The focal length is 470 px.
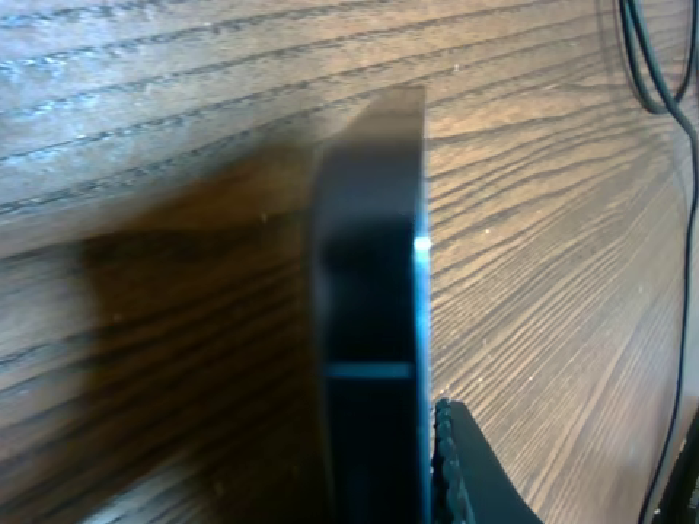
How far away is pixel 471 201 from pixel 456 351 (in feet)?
0.170

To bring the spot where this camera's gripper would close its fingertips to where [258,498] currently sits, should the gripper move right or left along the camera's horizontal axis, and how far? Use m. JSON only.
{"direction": "left", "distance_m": 0.029}

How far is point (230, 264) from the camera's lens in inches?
4.02

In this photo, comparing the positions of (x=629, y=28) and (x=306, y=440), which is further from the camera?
(x=629, y=28)

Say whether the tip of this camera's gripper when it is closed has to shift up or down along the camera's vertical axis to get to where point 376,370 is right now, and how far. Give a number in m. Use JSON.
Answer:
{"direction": "up", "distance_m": 0.022}

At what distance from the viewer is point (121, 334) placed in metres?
0.089

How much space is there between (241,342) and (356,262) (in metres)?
0.063

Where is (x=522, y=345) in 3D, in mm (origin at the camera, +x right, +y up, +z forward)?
(72, -35, 192)

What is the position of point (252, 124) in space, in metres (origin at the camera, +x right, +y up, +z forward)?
(-0.020, 0.029, 0.103)

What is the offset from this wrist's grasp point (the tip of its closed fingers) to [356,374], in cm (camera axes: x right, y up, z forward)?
(-0.7, 2.1, -4.2)

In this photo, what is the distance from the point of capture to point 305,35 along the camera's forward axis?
11.0cm

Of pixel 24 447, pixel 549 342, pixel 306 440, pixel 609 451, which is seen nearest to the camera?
pixel 24 447

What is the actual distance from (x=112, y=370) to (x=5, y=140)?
4.1cm

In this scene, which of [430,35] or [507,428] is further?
[507,428]

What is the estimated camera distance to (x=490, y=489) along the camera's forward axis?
6.2cm

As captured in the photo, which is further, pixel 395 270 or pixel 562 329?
pixel 562 329

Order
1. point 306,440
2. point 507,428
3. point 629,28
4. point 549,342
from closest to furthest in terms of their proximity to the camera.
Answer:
1. point 306,440
2. point 507,428
3. point 549,342
4. point 629,28

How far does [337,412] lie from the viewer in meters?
0.055

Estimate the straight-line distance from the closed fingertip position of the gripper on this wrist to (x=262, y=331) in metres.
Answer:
0.036

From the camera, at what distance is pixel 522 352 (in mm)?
193

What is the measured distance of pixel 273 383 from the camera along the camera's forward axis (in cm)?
11.1

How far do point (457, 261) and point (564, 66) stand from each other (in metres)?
0.110

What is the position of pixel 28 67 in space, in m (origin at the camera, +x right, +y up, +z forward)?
(-0.049, 0.030, 0.077)

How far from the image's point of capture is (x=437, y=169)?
0.477 ft

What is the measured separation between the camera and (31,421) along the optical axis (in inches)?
3.21

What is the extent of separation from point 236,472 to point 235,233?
0.053 metres

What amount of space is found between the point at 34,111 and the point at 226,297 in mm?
46
